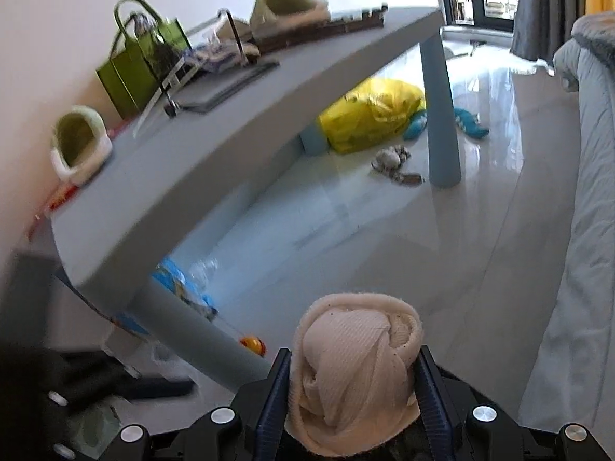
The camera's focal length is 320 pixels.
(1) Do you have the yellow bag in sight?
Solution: Yes
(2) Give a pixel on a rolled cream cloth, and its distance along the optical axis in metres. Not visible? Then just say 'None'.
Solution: (360, 357), 0.09 m
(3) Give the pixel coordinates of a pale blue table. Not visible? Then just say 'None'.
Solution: (249, 128)
